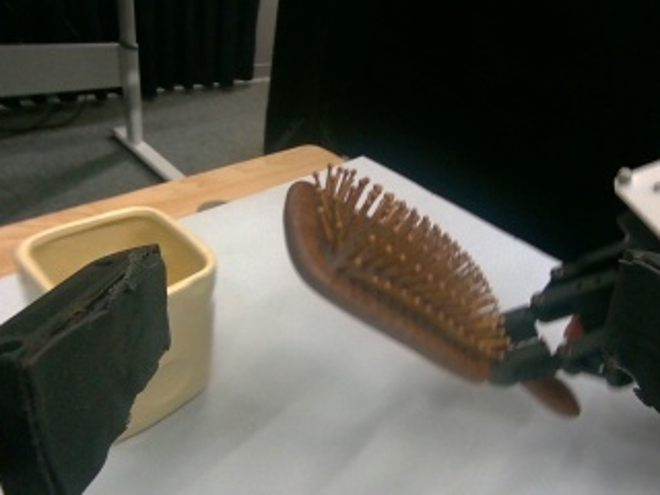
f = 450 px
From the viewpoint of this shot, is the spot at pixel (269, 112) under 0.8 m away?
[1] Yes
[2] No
[2]
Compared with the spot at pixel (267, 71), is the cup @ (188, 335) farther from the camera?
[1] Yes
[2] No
[2]
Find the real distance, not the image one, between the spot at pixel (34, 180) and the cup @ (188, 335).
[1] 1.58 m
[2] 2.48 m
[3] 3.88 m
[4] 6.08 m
[1]
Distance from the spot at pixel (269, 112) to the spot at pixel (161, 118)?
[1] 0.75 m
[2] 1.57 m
[1]
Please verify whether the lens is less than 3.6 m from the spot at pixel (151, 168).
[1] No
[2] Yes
[2]
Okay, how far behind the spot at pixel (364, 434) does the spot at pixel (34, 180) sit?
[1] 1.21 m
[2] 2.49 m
[1]
